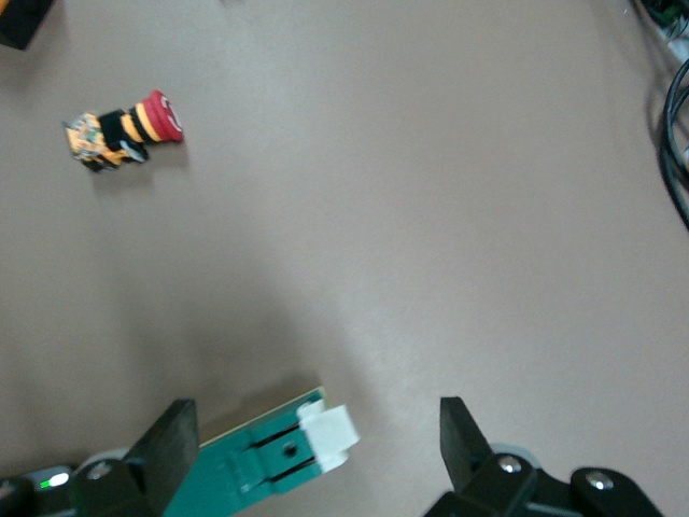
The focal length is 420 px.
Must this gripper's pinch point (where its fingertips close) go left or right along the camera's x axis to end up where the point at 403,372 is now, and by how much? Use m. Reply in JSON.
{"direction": "right", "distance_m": 0.052}

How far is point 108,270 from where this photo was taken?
31.0 cm

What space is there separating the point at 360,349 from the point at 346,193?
12.2 centimetres

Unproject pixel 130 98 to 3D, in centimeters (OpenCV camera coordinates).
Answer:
(-17.9, -13.3, 34.1)

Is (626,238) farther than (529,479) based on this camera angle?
Yes

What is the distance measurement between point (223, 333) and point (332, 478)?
12.7 cm

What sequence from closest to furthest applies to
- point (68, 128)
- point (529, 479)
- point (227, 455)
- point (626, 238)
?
point (529, 479), point (227, 455), point (68, 128), point (626, 238)

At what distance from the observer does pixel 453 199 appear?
335 millimetres

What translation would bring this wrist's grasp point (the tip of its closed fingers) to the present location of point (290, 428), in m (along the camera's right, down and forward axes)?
(-0.023, 0.041, 0.086)

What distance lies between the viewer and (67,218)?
317 millimetres

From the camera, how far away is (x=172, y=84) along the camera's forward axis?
345 millimetres

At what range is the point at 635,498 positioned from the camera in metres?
0.09

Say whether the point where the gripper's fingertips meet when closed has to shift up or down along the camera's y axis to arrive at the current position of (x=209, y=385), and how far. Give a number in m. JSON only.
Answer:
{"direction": "down", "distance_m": 0.029}

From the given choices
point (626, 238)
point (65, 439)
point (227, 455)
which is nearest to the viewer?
point (227, 455)

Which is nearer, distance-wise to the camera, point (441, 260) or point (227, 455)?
point (227, 455)

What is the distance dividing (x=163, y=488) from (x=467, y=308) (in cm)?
24.5

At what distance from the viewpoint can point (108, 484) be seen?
10.2 centimetres

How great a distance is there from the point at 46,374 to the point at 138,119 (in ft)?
0.64

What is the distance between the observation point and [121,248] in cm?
31.4

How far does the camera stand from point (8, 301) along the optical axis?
0.30m

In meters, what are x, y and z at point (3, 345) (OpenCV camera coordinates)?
(-0.245, 0.061, 0.295)

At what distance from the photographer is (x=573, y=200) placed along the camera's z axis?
33.9 cm

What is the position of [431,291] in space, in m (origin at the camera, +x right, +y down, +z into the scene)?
(0.064, 0.024, 0.318)

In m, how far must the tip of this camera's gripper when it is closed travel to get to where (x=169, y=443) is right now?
0.06

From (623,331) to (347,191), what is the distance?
24.0 centimetres

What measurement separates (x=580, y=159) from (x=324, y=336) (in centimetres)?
25.8
